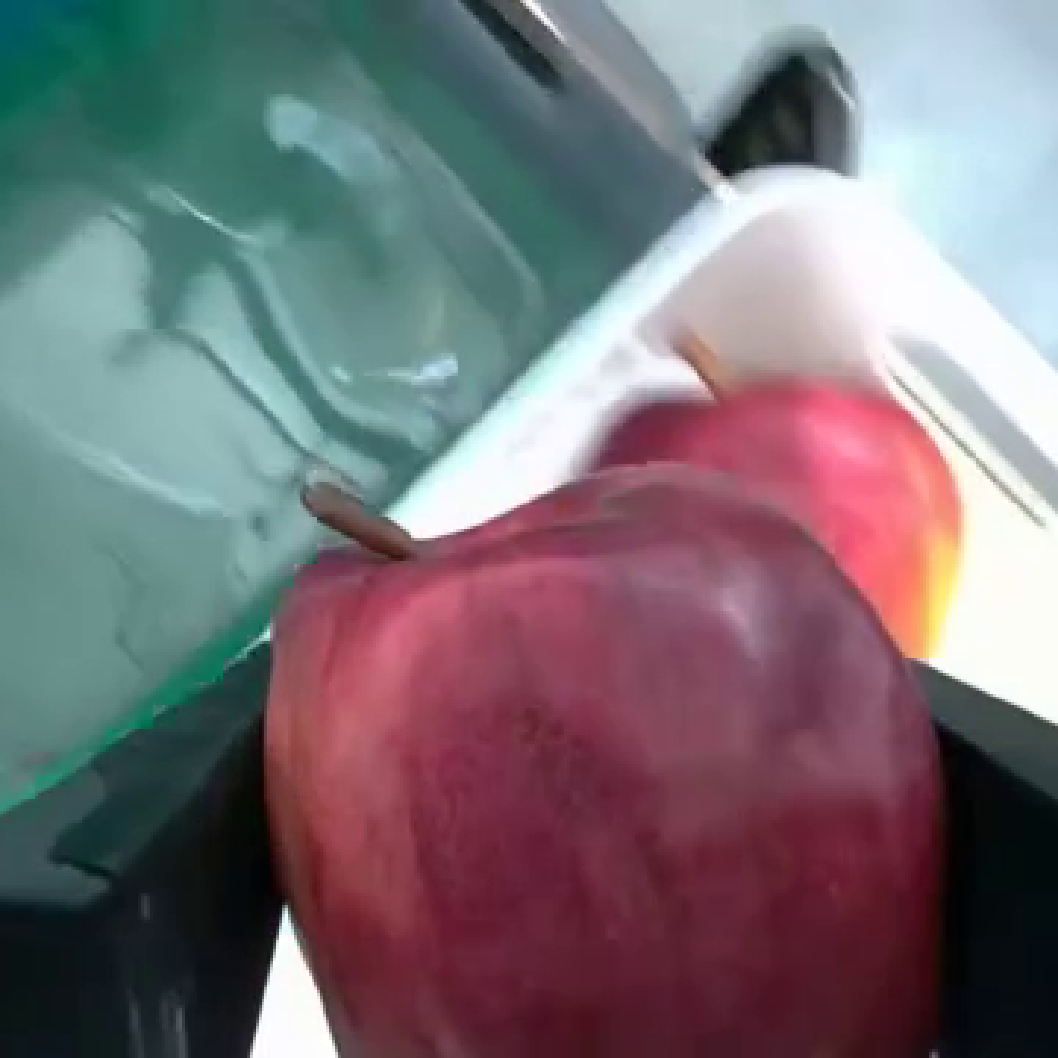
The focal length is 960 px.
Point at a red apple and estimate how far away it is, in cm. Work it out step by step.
Position in the image: (606, 768)
Edge pixels: (268, 762), (936, 762)
Size in pixels = 936 − 268 = 668 px
Actual size ≈ 5.4 cm
Depth = focal length × actual size / size in pixels = 960 × 5.4 / 668 = 7.8 cm
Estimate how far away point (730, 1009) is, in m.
0.071
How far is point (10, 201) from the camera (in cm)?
23.3
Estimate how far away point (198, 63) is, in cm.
24.3
